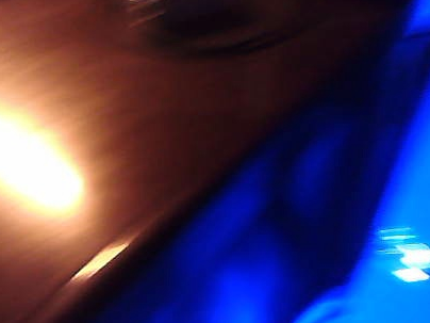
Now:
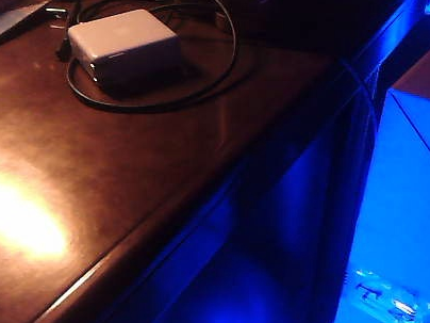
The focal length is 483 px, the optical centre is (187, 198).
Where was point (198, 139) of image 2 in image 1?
[251, 88]
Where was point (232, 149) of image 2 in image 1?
[287, 100]
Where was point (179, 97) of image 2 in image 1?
[228, 44]
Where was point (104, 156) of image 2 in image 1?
[155, 100]
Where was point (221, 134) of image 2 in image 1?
[275, 85]
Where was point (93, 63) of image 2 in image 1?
[141, 3]
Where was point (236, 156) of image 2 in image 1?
[292, 107]
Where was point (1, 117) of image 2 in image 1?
[44, 55]
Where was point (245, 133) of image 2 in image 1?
[299, 85]
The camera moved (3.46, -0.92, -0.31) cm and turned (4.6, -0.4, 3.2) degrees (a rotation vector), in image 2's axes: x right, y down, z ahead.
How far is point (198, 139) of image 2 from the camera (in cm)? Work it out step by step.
Match in image 1: (251, 88)
Lens distortion: small
Without the rotation = (251, 88) rotated by (-4.6, 0.4, -3.2) degrees = (248, 125)
Disparity in x = 248 - 198 = 50 px
Pixels from centre = 248 - 187 = 61 px
Depth = (focal length · move right - pixels from centre · move ahead) / disparity = (483 · 3.46 - 61 · (-0.31)) / 50 = (1671.18 - (-18.91)) / 50 = 1690.09 / 50 = 33.8 cm
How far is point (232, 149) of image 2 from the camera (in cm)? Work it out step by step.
Match in image 1: (287, 100)
Lens distortion: small
Without the rotation = (287, 100) rotated by (-4.6, 0.4, -3.2) degrees = (285, 134)
Disparity in x = 285 - 232 = 53 px
Pixels from centre = 285 - 187 = 98 px
Depth = (focal length · move right - pixels from centre · move ahead) / disparity = (483 · 3.46 - 98 · (-0.31)) / 53 = (1671.18 - (-30.38)) / 53 = 1701.56 / 53 = 32.1 cm
